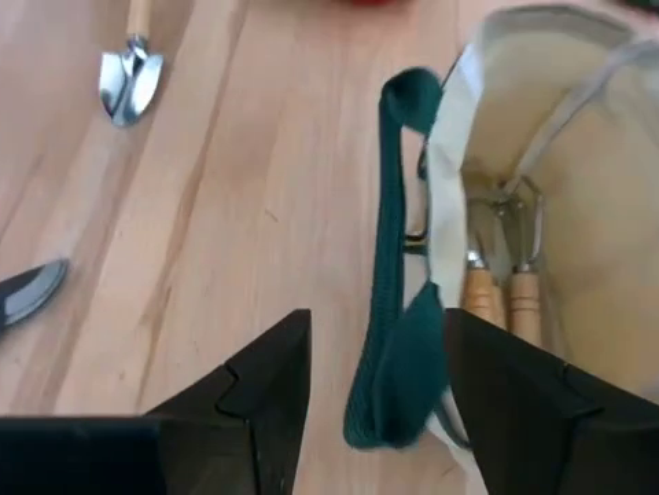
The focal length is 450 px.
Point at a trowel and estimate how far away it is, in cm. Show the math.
Position in the image: (131, 68)
Edges: (101, 59), (161, 66)
Size in pixels = √((161 - 101)² + (66 - 59)²) = 60 px
Actual size ≈ 4.6 cm
Distance from the camera = focal length · actual size / size in pixels = 450 · 4.6 / 60 = 34.5 cm
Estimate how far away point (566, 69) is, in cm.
23.1
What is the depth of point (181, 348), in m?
0.267
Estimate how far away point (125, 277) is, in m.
0.283
